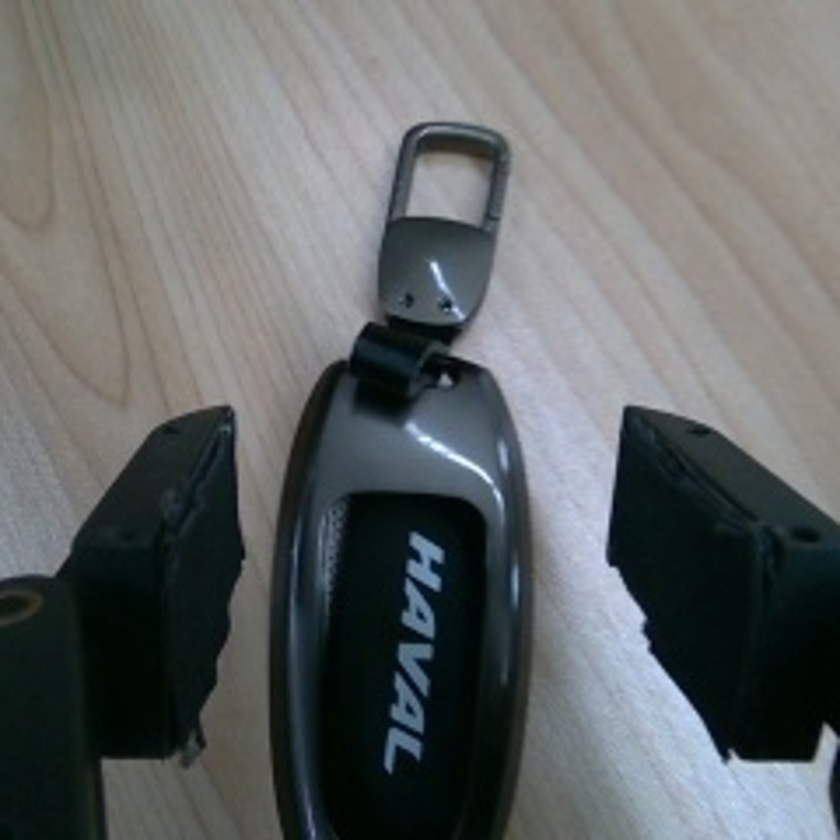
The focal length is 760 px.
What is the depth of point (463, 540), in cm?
12.1
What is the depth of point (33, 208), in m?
0.15
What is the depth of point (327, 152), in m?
0.15
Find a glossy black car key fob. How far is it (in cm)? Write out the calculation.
Location: (404, 533)
Endpoints: (288, 476), (523, 485)
Span in pixels = √((523 - 288)² + (485 - 476)²) = 235 px
True span ≈ 3.7 cm
Distance = focal length · true span / span in pixels = 760 · 3.7 / 235 = 12.0 cm
